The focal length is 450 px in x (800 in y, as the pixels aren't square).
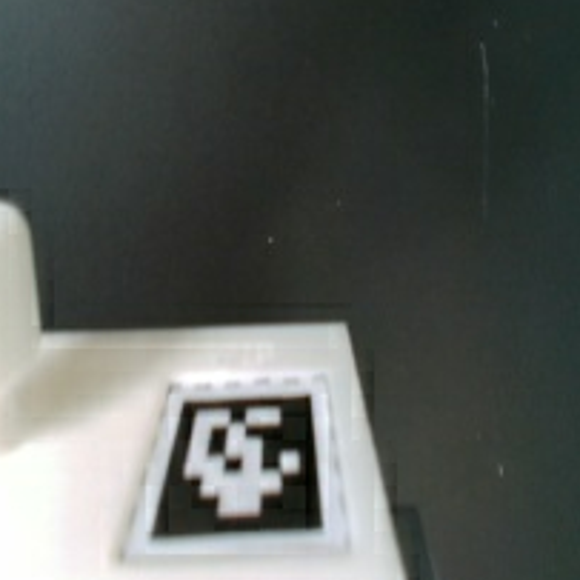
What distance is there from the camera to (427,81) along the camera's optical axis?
0.395 ft

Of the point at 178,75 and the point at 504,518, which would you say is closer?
the point at 178,75

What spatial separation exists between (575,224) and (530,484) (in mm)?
47

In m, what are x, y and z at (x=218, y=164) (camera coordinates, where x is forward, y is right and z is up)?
(0.120, -0.019, 0.019)

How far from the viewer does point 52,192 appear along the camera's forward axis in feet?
0.388

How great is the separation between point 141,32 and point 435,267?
87 mm

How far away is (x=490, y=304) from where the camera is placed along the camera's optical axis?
0.432 feet

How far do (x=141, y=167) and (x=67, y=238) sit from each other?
0.075 ft

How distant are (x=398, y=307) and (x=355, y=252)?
0.052 ft

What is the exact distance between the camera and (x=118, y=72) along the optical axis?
0.377 feet

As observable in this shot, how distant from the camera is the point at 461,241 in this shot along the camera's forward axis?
128 millimetres

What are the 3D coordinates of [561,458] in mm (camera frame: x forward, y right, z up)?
(142, 85, -30)

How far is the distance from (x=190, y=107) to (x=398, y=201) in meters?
0.058

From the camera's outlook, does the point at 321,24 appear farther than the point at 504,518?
No

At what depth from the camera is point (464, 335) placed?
13.3 cm

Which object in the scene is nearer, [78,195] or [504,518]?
[78,195]

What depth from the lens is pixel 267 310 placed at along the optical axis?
0.418ft

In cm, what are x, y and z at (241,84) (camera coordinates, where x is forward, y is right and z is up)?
(11.7, -1.3, 3.0)

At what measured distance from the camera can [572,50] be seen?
12.2 centimetres

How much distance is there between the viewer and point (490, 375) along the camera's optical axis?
135 mm
